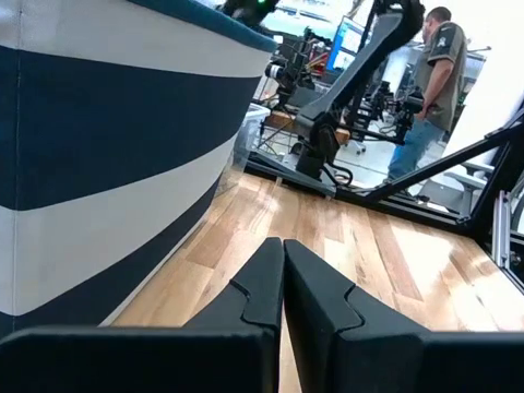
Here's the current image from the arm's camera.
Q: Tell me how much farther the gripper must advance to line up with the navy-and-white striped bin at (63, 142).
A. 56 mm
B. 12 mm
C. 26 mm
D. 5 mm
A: A
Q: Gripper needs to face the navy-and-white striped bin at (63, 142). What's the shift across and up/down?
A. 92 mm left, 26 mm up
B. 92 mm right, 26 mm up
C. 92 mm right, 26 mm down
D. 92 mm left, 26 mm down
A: A
